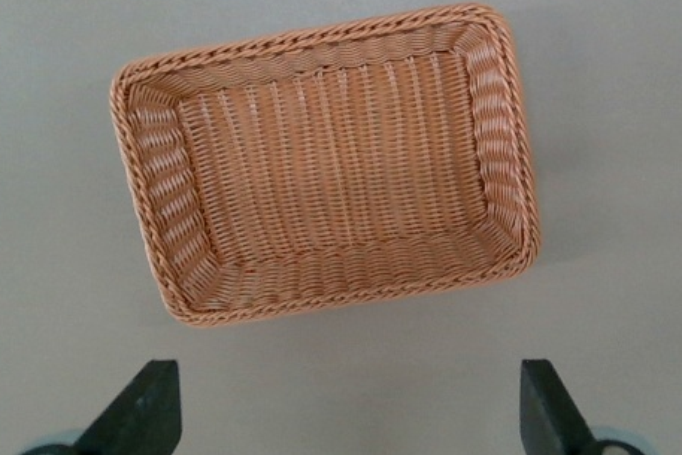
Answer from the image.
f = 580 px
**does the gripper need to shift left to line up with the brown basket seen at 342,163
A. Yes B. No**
A

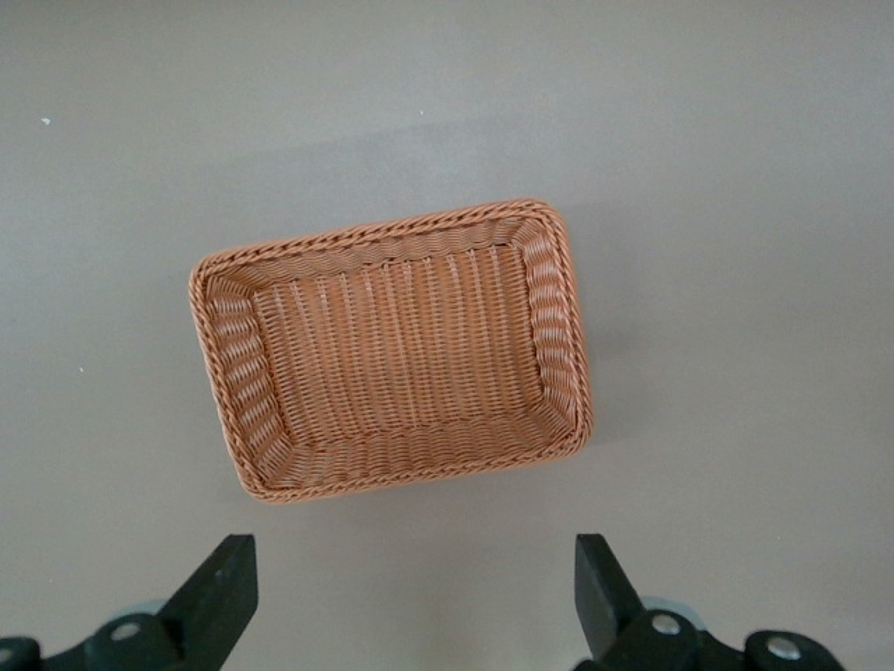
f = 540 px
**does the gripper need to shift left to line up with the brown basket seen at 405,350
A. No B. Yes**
B

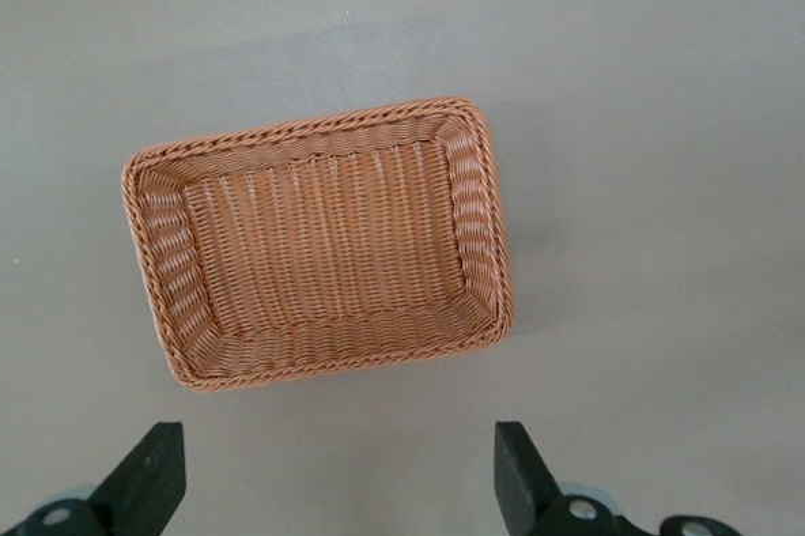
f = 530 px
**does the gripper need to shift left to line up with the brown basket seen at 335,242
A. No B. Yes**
B

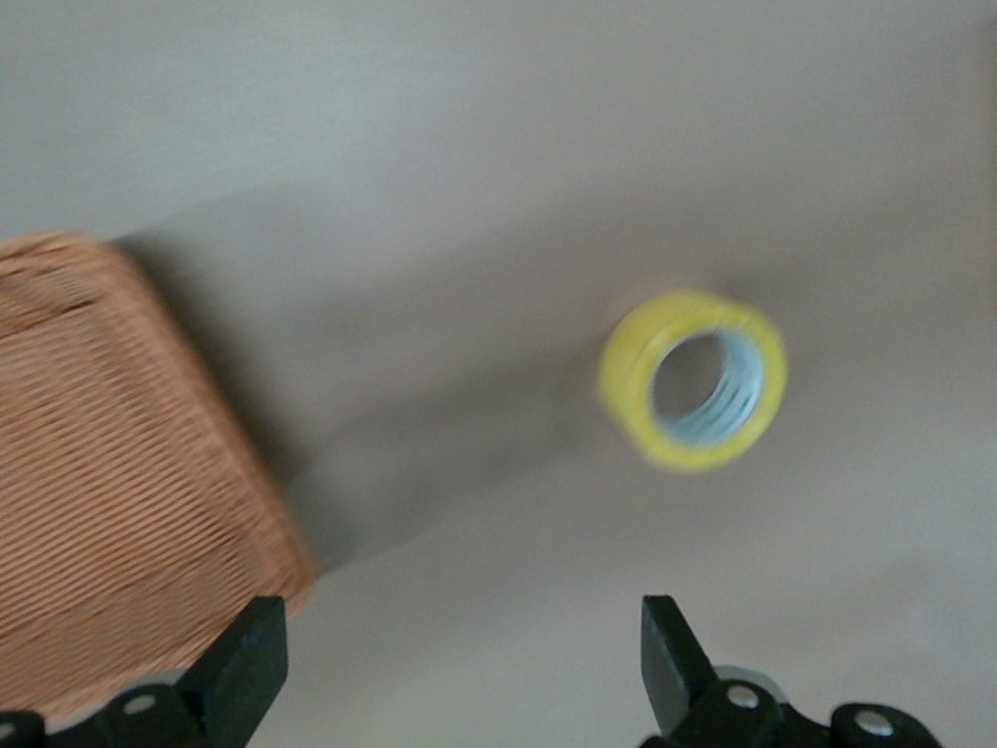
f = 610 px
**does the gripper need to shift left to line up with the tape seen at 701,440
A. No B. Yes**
A

